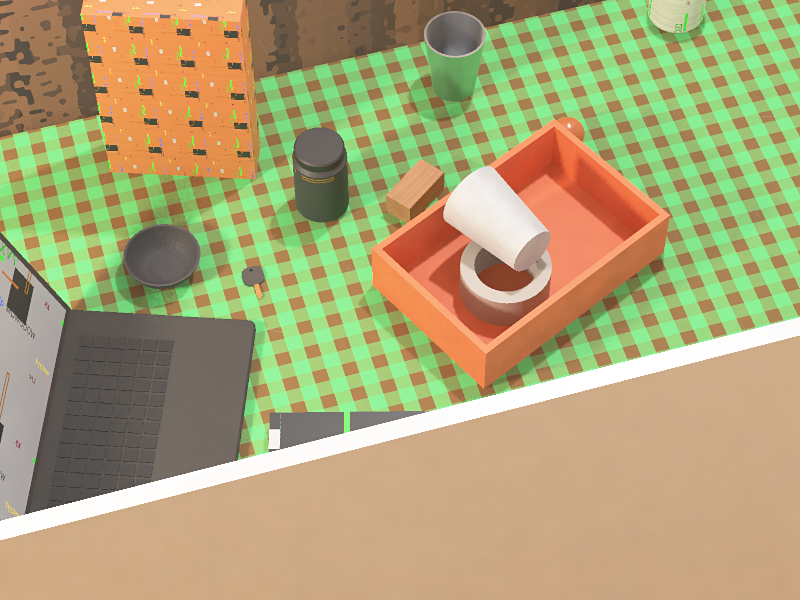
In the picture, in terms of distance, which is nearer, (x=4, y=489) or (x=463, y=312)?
(x=4, y=489)

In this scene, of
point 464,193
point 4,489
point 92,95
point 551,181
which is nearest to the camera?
point 4,489

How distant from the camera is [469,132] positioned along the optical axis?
2701mm

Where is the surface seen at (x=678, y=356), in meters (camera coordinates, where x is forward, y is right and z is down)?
(2.081, 0.275, 0.056)

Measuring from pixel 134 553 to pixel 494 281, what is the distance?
0.683 m

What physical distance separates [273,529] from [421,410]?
0.404 m

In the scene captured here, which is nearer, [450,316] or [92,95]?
[450,316]

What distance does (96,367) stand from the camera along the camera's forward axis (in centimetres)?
248.4

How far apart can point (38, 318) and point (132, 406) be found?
0.494 feet

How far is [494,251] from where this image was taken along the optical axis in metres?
2.485

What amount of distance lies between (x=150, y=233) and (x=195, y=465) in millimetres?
330

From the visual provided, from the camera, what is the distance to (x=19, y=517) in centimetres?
198.2

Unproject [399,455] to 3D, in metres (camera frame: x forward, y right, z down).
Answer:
(2.057, 0.000, 0.152)

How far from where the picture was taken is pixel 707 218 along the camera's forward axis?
103.17 inches

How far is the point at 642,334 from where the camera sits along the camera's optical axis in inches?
99.30

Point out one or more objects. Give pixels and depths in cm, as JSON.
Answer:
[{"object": "jar", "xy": [320, 175], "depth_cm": 253.9}, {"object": "cup", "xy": [454, 53], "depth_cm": 273.6}]

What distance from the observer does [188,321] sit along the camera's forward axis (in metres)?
2.522

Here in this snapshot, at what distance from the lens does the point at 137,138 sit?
102.64 inches
